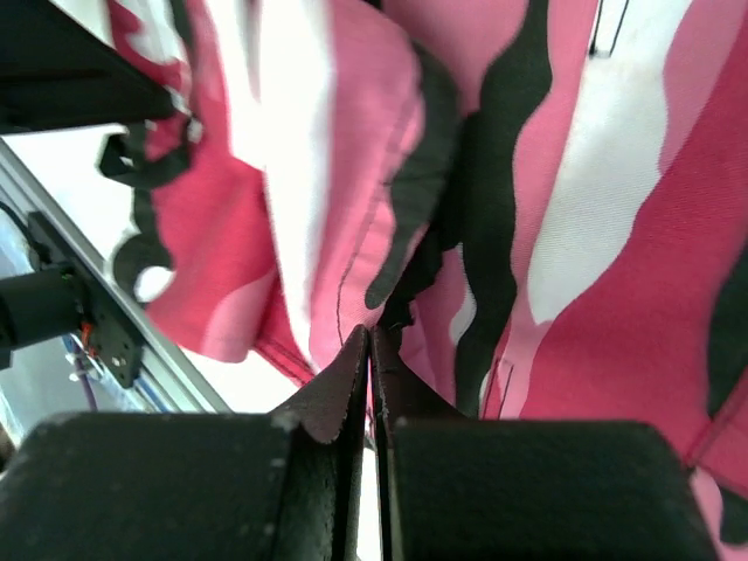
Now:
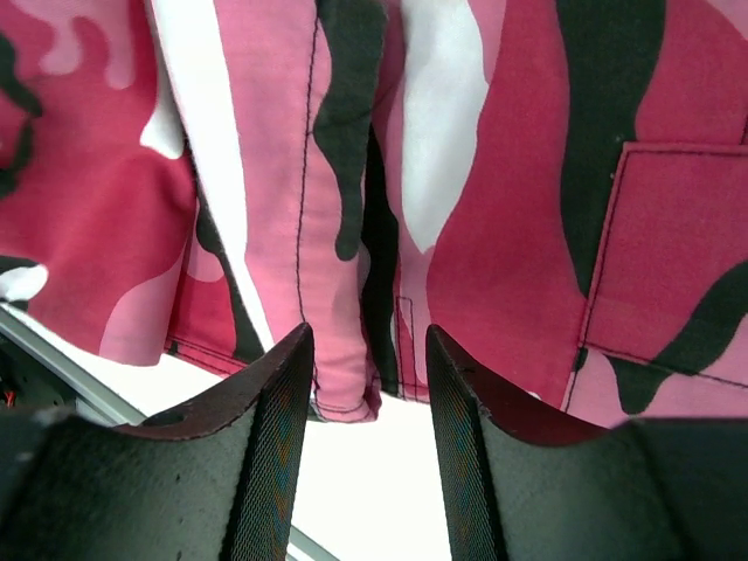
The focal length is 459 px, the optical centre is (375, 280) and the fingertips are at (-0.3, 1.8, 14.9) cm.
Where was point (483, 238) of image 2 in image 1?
[610, 330]
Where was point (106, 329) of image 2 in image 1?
[207, 329]
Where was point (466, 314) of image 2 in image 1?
[568, 396]
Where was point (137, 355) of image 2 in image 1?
[232, 354]
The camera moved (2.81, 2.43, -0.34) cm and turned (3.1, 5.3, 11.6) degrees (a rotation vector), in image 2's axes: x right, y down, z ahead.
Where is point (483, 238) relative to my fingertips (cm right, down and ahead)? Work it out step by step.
Same point in image 1: (610, 330)
Lens distortion: small
Corrected for the turn = (610, 330) rotated by (-3.1, -5.3, -11.6) degrees = (567, 310)
Shift in x = 567 - 483 = 84 px
Pixels from centre = 567 - 375 = 192 px
Depth = (focal length · move right - pixels from centre · move ahead) / shift = (459 · 2.81 - 192 · (-0.34)) / 84 = (1289.79 - (-65.28)) / 84 = 1355.07 / 84 = 16.1 cm
Right of the camera = (x - centre x) · depth / focal length = (483 - 375) · 16.1 / 459 = 3.8 cm
Down from the camera = (y - centre y) · depth / focal length = (238 - 280) · 16.1 / 459 = -1.5 cm
Offset = (right, down, depth) - fingertips = (3.8, -1.5, 16.1) - (-0.3, 1.8, 14.9) = (4.1, -3.3, 1.2) cm
Would closing now pinch that exact spot? no
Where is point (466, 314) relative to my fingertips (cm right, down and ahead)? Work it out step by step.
Same point in image 1: (568, 396)
Lens distortion: small
Corrected for the turn = (568, 396) rotated by (-3.1, -5.3, -11.6) degrees = (543, 382)
Shift in x = 543 - 466 = 77 px
Pixels from centre = 543 - 375 = 168 px
Depth = (focal length · move right - pixels from centre · move ahead) / shift = (459 · 2.81 - 168 · (-0.34)) / 77 = (1289.79 - (-57.12)) / 77 = 1346.91 / 77 = 17.5 cm
Right of the camera = (x - centre x) · depth / focal length = (466 - 375) · 17.5 / 459 = 3.5 cm
Down from the camera = (y - centre y) · depth / focal length = (314 - 280) · 17.5 / 459 = 1.3 cm
Offset = (right, down, depth) - fingertips = (3.5, 1.3, 17.5) - (-0.3, 1.8, 14.9) = (3.8, -0.5, 2.6) cm
Would closing now pinch that exact spot? no
